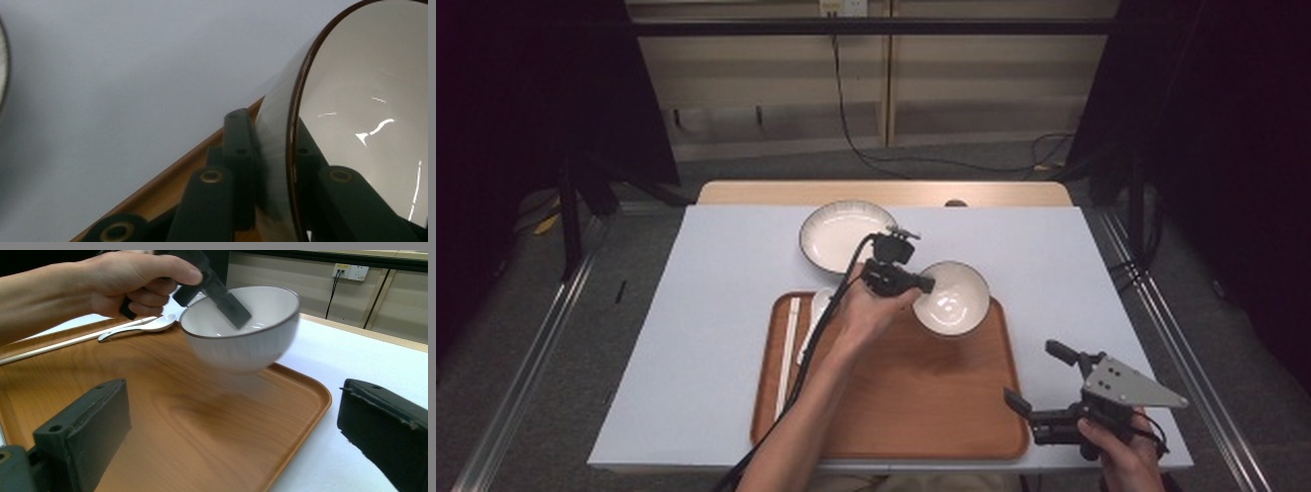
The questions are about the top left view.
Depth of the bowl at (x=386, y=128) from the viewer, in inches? 4.9 in
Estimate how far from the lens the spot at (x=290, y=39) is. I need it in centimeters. 22.8 cm
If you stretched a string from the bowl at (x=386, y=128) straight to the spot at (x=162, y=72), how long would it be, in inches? 5.2 in
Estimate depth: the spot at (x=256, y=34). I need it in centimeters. 22.0 cm
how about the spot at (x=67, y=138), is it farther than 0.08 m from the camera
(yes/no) yes
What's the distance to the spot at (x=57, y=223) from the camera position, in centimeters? 13.5 cm
